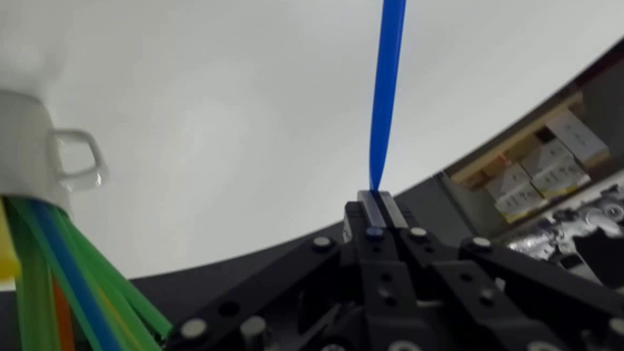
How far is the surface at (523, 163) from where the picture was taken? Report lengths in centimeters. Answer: About 167.6 cm.
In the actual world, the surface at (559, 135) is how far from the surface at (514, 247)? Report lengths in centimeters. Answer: 52.5 cm
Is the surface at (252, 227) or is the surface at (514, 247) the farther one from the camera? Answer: The surface at (514, 247) is deeper.
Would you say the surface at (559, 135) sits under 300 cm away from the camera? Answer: Yes.
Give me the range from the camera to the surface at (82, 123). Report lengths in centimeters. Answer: The depth is 32.9 cm.
